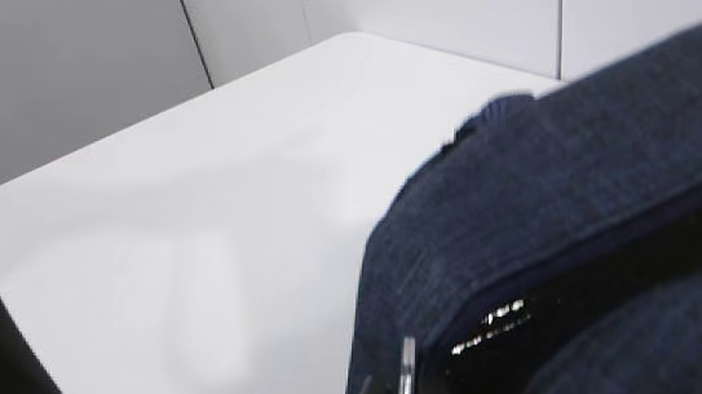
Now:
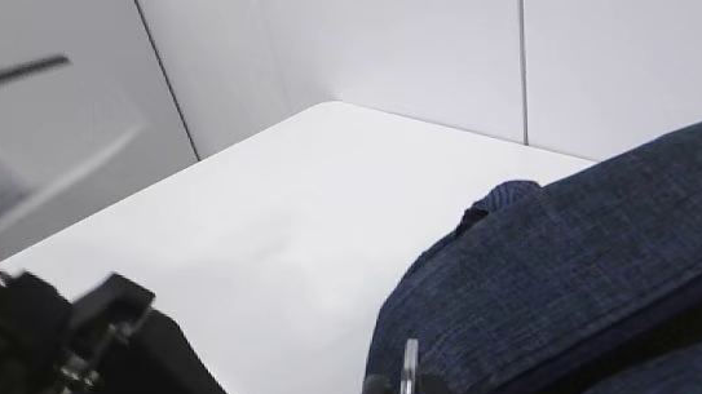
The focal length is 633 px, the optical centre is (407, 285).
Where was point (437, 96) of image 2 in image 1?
[465, 26]
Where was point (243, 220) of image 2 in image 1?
[256, 147]
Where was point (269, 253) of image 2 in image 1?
[281, 181]
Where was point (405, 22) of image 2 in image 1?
out of view
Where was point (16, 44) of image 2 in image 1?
out of view
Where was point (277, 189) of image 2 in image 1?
[292, 117]
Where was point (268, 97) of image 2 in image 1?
[289, 28]
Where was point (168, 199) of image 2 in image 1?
[181, 124]
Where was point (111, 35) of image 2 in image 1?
out of view
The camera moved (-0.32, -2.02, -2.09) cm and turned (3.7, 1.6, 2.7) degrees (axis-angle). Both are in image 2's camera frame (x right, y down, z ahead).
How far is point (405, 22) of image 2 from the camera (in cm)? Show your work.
Same point in image 1: out of view, so can't triangulate
Depth by eye ≈ 71.6 cm
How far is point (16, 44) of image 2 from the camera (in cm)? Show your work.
Same point in image 1: out of view, so can't triangulate
Depth by eye ≈ 105.2 cm
